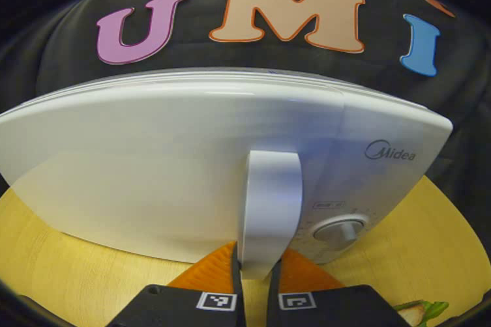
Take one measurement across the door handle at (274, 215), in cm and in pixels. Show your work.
True size ~ 2.4 cm
Endpoints: (243, 212), (299, 219)
Apparent size = sqrt((299 - 243)**2 + (219 - 212)**2) = 56 px
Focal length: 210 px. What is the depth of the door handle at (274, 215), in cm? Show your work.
Distance = focal length * true size / apparent size = 210 * 2.4 / 56 = 9.0 cm
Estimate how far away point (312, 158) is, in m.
0.10
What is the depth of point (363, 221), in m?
0.16
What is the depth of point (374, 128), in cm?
9.1
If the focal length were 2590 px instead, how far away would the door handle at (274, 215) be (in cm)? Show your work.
Distance = focal length * true size / apparent size = 2590 * 2.4 / 56 = 111.0 cm
